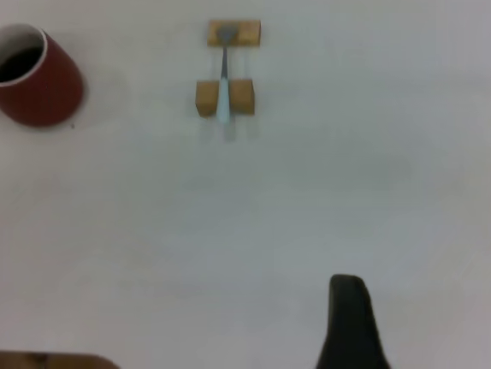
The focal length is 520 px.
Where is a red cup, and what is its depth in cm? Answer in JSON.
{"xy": [37, 78], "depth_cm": 50.6}
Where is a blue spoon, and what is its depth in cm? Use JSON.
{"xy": [223, 78], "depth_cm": 54.5}
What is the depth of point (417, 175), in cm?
52.0
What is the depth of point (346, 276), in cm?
48.6
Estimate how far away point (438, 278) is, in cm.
48.0
